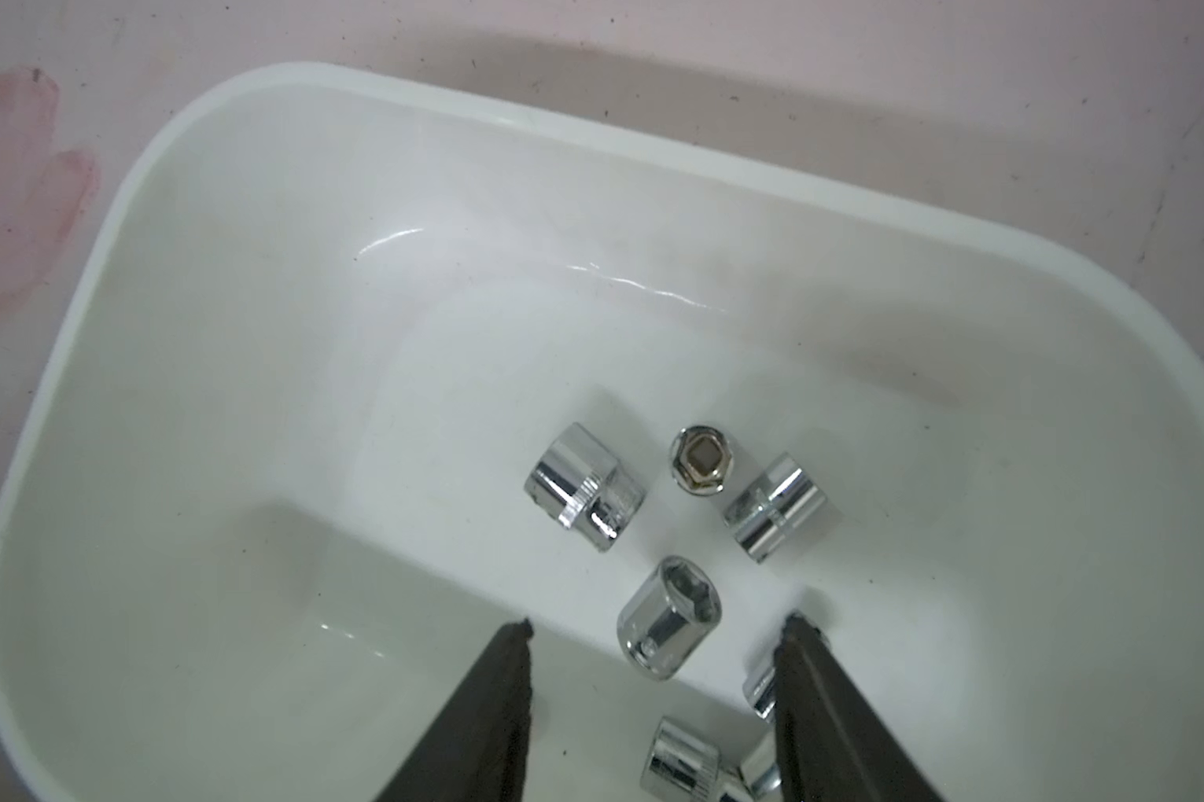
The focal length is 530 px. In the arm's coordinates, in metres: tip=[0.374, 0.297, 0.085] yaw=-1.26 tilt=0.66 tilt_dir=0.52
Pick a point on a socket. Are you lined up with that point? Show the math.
Socket: at (668, 646)
Spot straight below the gripper: (682, 577)
Offset right in the image ≈ -0.003 m
Offset up in the image ≈ -0.017 m
Image right, in the arm's axes = (cos(yaw), sin(yaw)) = (cos(-1.26), sin(-1.26)) = (0.306, -0.952)
Image up, in the arm's axes = (-sin(yaw), cos(yaw)) = (0.952, 0.306)
Move = offset right × image right + offset up × image up = -0.003 × (0.306, -0.952) + (-0.017) × (0.952, 0.306) = (-0.017, -0.002) m
Goal = tip + move = (0.374, 0.297) + (-0.017, -0.002) = (0.357, 0.295) m
Length of the move = √((-0.017)² + (-0.002)²) = 0.017 m
Lined up (within 0.02 m)? 0.017 < 0.02, so yes
